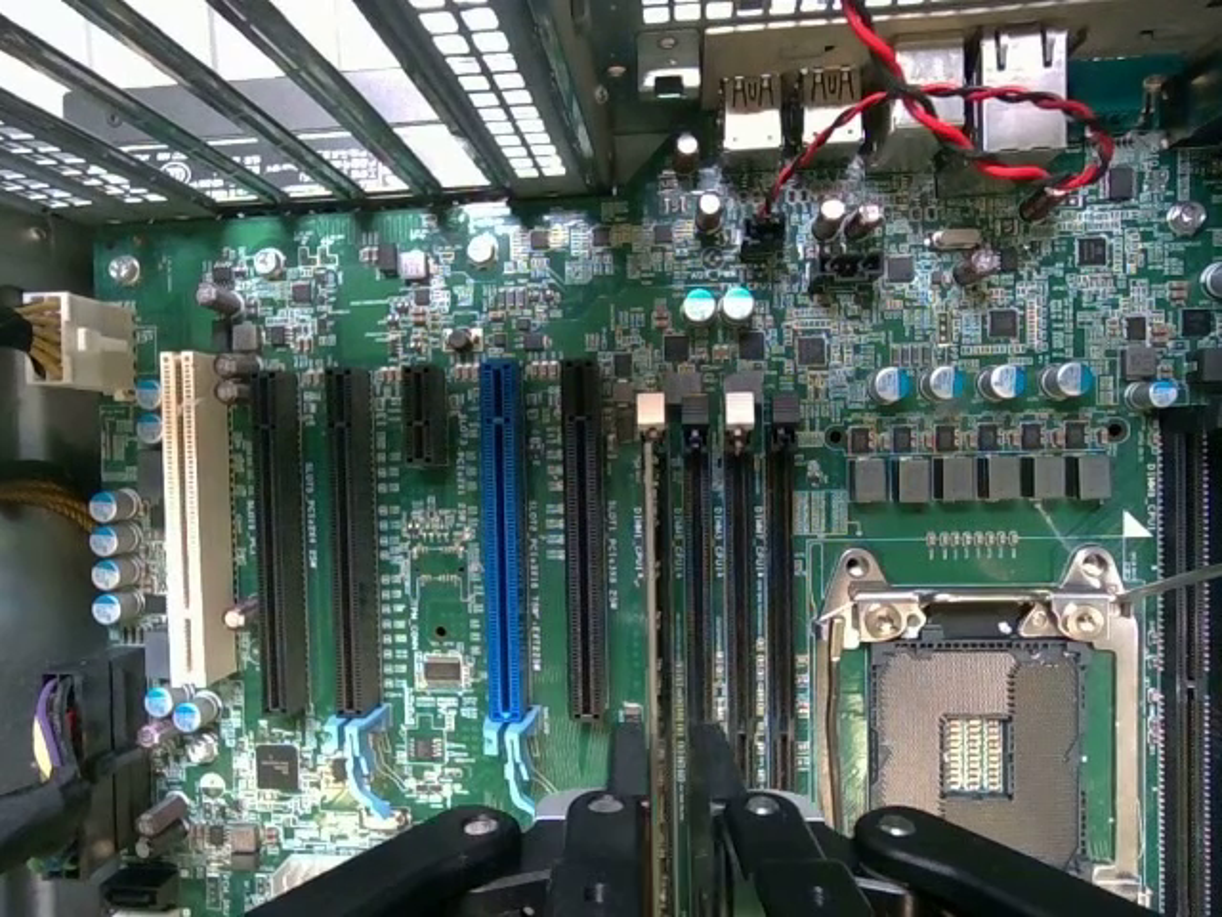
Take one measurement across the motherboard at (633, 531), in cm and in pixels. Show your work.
Real span ≈ 27.7 cm
Opposite edges: (106, 542), (1206, 520)
Span in the image = √((1206 - 106)² + (542 - 520)²) = 1100 px
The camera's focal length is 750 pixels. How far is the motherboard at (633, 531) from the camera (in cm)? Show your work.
Distance = focal length × real span / span in the image = 750 × 27.7 / 1100 = 18.9 cm
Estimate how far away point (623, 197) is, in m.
0.192
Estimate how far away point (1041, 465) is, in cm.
17.7
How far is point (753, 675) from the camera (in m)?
0.190
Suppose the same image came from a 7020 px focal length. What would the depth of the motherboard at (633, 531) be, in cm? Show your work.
Distance = focal length × real span / span in the image = 7020 × 27.7 / 1100 = 176.8 cm
